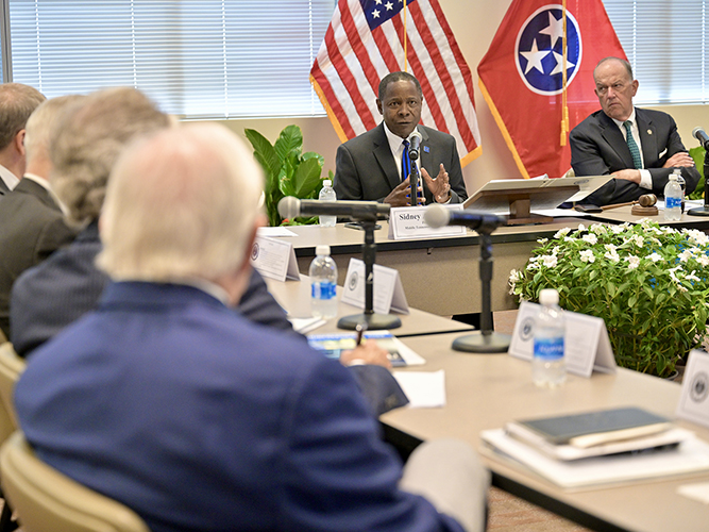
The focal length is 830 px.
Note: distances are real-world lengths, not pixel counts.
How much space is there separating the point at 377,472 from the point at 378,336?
1.19 meters

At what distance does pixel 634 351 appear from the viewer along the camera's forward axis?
11.5ft

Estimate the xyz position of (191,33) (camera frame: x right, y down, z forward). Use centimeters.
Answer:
(-128, -183, 650)

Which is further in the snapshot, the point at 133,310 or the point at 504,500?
the point at 504,500

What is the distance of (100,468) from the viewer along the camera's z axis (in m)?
0.92

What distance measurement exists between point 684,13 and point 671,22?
0.16 m

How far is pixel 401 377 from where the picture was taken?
5.81ft

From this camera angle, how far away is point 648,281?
11.1 ft

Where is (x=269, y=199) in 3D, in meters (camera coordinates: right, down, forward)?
(-0.62, -0.48, 6.00)

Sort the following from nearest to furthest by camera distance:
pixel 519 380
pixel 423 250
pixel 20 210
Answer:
1. pixel 519 380
2. pixel 20 210
3. pixel 423 250

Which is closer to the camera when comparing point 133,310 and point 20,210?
point 133,310

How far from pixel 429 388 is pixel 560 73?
18.8 feet

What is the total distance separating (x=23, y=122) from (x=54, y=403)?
216 centimetres

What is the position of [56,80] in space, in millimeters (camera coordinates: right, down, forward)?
(-2284, -1423, 6303)

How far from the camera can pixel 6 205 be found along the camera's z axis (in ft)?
6.98

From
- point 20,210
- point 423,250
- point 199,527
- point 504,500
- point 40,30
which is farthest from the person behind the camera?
point 40,30

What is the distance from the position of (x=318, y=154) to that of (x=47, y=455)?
5.47 meters

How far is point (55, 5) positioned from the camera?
626cm

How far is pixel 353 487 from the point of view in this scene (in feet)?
3.01

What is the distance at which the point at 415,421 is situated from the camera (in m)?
1.52

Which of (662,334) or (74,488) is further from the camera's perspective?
(662,334)

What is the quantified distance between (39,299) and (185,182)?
66cm

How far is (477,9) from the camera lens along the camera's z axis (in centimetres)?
697
